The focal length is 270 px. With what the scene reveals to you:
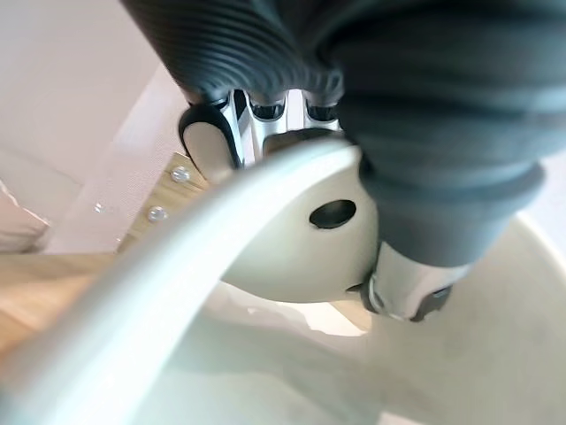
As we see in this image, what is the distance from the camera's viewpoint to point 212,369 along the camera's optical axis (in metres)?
0.093

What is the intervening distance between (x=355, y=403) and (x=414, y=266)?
0.394 feet

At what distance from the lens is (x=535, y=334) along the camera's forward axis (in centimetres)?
10.6

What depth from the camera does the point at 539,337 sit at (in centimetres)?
10.6

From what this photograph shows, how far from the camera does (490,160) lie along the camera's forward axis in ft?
0.127

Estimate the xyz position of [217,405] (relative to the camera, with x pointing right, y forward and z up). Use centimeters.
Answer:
(-2.3, 8.3, -5.7)

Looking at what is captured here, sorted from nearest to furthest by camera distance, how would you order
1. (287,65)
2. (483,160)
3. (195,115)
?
(483,160) → (287,65) → (195,115)

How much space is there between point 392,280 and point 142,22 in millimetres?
90

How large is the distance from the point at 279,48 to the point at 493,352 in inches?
5.42

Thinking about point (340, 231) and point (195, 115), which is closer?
point (340, 231)

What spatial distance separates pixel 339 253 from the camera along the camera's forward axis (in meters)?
0.084

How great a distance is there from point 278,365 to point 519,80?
4.30 inches

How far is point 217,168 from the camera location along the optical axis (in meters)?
0.130

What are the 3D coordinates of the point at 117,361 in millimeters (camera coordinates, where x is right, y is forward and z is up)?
(-23, 35, -19)

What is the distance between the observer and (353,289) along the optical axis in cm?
9.5

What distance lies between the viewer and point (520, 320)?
4.24 inches

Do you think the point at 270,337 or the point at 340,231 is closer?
the point at 340,231

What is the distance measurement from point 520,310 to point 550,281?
1.8cm

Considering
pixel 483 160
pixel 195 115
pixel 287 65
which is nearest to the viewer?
pixel 483 160

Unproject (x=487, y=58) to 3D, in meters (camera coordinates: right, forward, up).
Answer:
(0.025, 0.034, 0.021)

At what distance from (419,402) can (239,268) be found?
10.8 cm

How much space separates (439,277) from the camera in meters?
0.061

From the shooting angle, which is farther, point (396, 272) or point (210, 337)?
point (210, 337)
